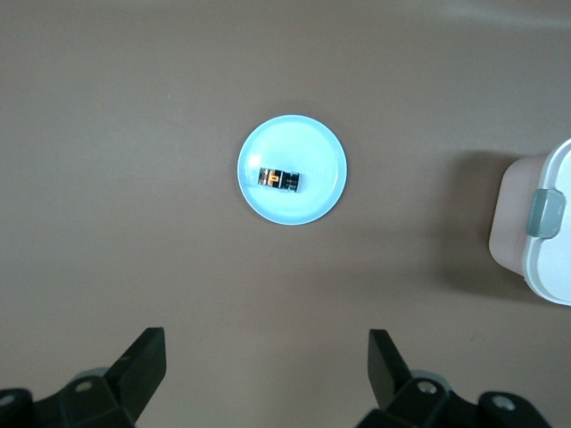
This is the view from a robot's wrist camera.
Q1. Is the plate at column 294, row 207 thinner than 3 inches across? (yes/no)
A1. no

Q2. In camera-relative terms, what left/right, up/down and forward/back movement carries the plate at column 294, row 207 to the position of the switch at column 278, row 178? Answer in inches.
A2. 1.1 to the left, then 1.8 up, then 1.6 back

